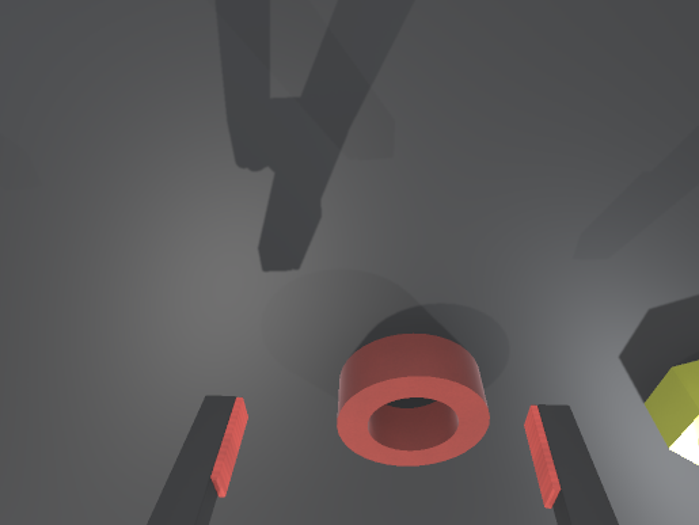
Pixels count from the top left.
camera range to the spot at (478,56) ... 108 millimeters
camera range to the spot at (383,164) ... 125 millimeters
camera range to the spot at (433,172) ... 126 millimeters
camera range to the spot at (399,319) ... 158 millimeters
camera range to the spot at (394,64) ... 110 millimeters
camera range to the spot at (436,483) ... 222 millimeters
